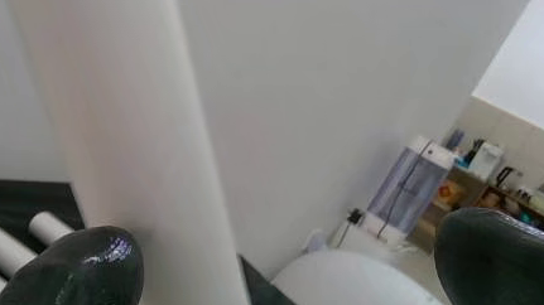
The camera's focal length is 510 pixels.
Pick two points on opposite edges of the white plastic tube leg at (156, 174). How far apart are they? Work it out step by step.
True size: about 2.8 cm
Opposite edges: (80, 202), (212, 155)
Size in pixels = sqrt((212 - 80)^2 + (202 - 155)^2) = 140 px
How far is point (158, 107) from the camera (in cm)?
9.4
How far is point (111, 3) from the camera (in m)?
0.085
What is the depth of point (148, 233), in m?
0.098
